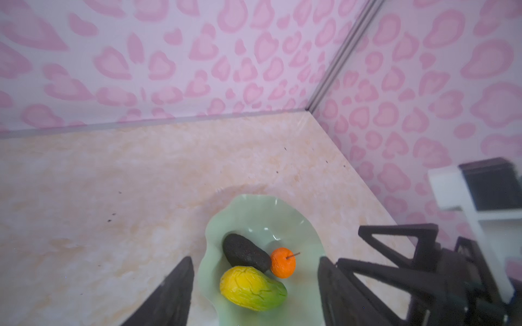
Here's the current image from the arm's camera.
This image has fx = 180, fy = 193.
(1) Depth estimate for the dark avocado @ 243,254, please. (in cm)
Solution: ~31.2 centimetres
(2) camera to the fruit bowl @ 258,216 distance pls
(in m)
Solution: ~0.380 metres
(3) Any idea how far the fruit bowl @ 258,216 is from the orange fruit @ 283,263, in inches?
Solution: ~3.7 inches
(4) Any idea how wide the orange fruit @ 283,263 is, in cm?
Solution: ~4.5 centimetres
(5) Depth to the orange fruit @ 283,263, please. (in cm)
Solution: ~33.0 centimetres
